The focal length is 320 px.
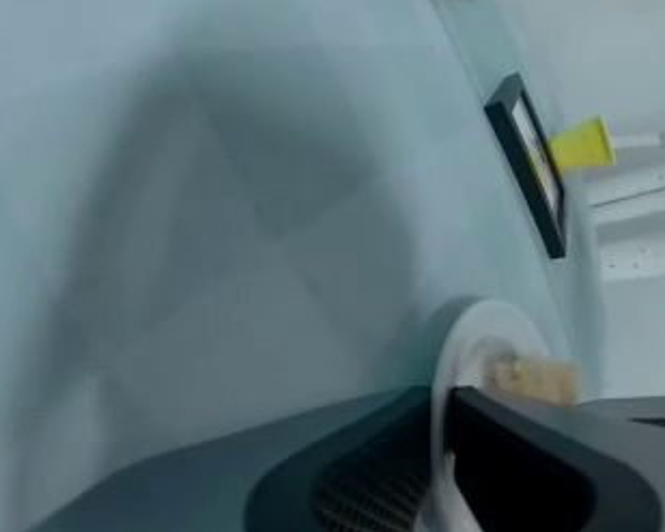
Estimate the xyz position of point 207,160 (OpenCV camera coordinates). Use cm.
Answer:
(-3.0, -2.4, 7.6)

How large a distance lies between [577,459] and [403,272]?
7.9 centimetres

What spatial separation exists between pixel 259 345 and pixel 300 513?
37mm

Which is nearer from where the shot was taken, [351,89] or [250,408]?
[250,408]

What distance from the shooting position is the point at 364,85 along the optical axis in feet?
0.381

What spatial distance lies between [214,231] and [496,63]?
0.309 meters

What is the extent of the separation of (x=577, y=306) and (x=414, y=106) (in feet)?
1.041

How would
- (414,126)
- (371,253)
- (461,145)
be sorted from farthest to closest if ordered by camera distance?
1. (461,145)
2. (414,126)
3. (371,253)

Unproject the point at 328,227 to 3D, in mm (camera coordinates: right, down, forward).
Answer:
(-1, -11, 96)

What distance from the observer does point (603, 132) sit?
279 mm

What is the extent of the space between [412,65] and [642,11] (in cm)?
79.2

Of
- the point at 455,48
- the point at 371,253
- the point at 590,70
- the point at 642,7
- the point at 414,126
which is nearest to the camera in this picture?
the point at 371,253

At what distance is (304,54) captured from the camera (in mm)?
99

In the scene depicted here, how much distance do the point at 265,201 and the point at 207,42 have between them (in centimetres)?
4.6

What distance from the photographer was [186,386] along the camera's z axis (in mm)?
66

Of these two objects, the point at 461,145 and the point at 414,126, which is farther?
the point at 461,145

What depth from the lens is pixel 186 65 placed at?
0.073 m

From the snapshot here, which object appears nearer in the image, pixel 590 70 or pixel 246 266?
pixel 246 266

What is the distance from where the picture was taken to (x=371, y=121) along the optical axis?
11.6 centimetres

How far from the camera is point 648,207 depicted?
46.4cm

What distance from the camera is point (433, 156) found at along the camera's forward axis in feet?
0.465

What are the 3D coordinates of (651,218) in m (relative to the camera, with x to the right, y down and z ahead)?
(0.658, -0.090, 0.464)

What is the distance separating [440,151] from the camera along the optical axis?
0.478 feet
